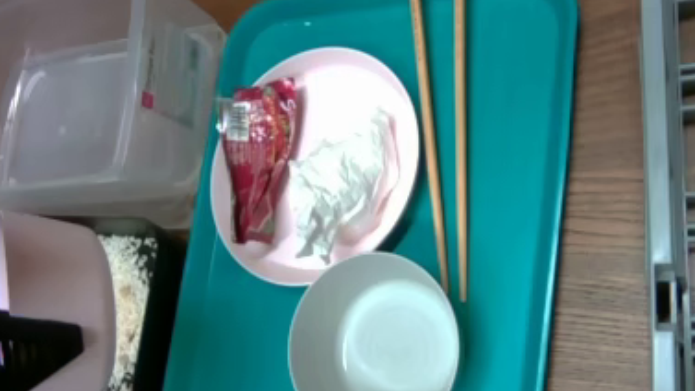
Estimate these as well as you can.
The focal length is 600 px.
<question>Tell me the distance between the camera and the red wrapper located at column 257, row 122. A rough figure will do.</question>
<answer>About 0.48 m from the camera.</answer>
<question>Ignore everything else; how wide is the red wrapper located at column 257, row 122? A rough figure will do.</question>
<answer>I'd say 0.05 m.</answer>
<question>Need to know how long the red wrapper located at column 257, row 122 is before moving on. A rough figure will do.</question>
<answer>Looks like 0.13 m.</answer>
